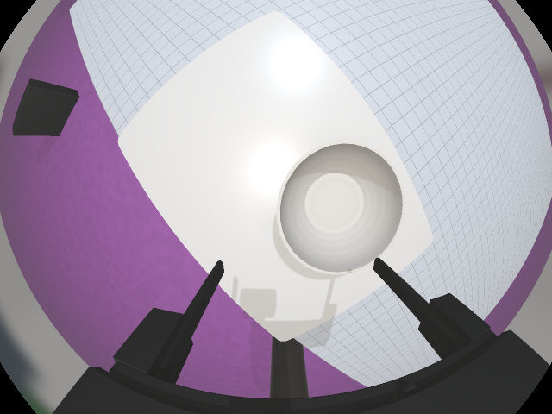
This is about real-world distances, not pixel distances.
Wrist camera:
Compute the norm of the vector from pixel 75,250 to pixel 154,68.
1679 millimeters
In this picture, how far from the camera is the bowl near 340,207?
197 millimeters
By what amount is pixel 335,328 deeper than pixel 410,104?
62 millimeters
Quick one: depth of pixel 154,68?
172 millimeters
Say which is more distant from the camera: pixel 493,165 or pixel 75,250.
pixel 75,250
Straight-line distance, pixel 259,385 to the bowl near 340,207?
1739 millimeters
Pick the nearer of pixel 259,385 and pixel 174,109.
pixel 174,109
